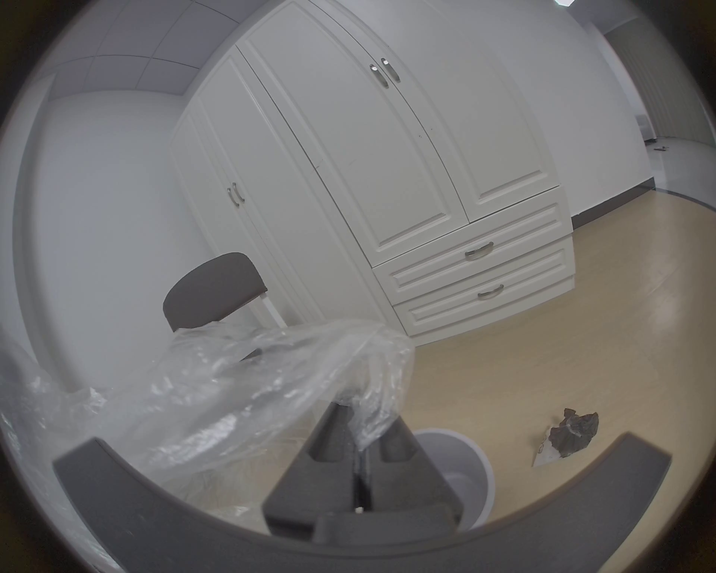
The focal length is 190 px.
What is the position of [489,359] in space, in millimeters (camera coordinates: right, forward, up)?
(475, 597, -264)

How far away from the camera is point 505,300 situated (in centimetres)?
66.8

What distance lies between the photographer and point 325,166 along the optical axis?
24.93 inches

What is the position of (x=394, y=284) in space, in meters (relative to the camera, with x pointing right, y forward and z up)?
(0.143, 0.763, 0.008)

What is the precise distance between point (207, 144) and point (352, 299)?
3.572ft

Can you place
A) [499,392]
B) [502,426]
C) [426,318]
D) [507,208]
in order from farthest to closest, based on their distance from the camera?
[426,318] → [507,208] → [499,392] → [502,426]

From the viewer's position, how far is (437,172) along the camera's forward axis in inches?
21.78

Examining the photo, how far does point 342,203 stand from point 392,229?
210 mm

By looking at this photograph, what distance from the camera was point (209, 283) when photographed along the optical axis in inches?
22.71

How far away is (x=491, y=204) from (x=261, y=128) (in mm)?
933

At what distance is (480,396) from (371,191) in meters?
0.78

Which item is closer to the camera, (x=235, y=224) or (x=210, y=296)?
(x=210, y=296)

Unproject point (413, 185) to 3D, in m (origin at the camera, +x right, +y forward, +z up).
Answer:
(0.185, 0.594, 0.341)

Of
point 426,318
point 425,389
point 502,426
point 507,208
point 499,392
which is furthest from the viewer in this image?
point 426,318

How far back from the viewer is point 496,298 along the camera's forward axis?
2.219 ft

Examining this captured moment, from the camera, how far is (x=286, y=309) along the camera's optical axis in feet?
3.23

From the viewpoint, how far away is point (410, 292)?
0.76 meters

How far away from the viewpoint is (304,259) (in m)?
0.82

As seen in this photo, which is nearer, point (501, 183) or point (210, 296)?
point (501, 183)

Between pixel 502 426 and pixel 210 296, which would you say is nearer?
pixel 502 426

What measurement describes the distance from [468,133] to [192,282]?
1059mm

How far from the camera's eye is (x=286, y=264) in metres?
0.86

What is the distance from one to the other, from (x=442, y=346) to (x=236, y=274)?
2.900ft
